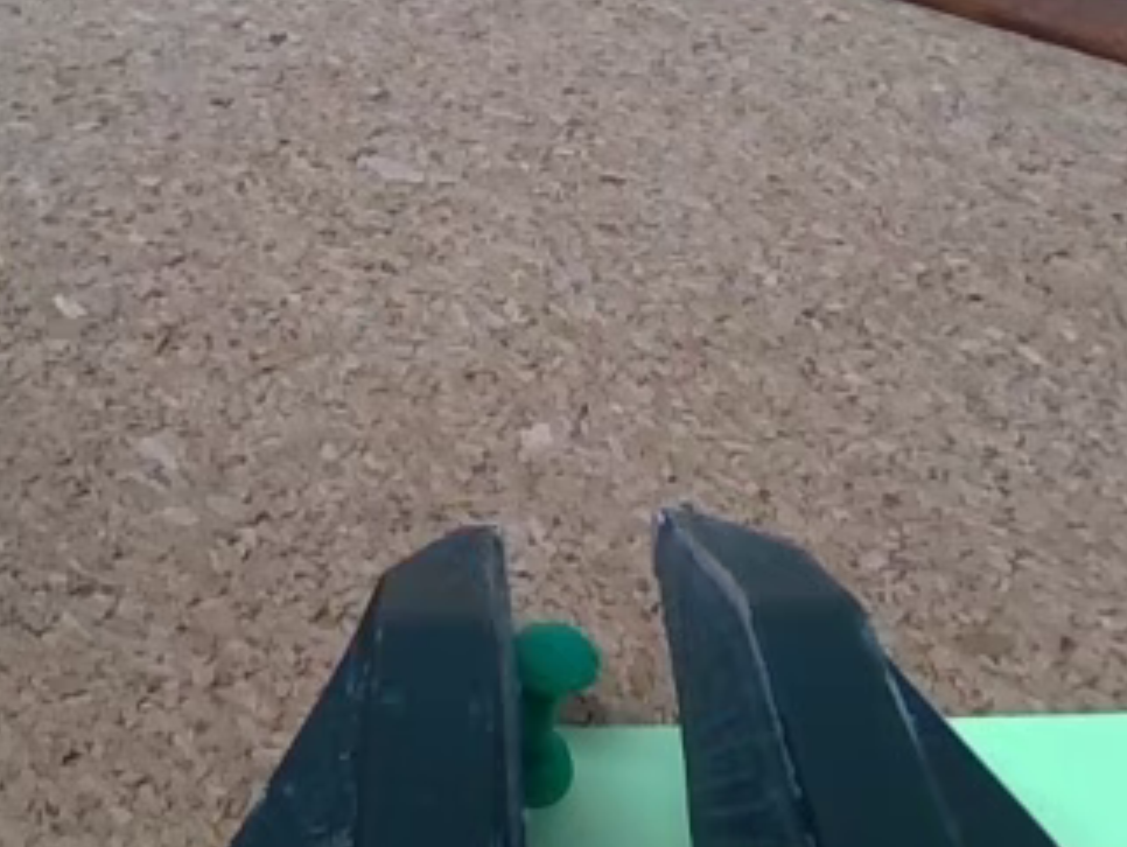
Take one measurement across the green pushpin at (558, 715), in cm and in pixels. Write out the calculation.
Actual size ≈ 1.5 cm
Edge pixels: (558, 621), (558, 803)
Size in pixels = 803 − 621 = 182 px
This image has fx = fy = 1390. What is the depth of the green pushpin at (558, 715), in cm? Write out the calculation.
Distance = focal length × actual size / size in pixels = 1390 × 1.5 / 182 = 11.5 cm
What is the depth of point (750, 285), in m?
0.146
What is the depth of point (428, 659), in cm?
7.9
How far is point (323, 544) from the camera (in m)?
0.123
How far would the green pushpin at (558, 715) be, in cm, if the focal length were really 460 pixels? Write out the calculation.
Distance = focal length × actual size / size in pixels = 460 × 1.5 / 182 = 3.8 cm
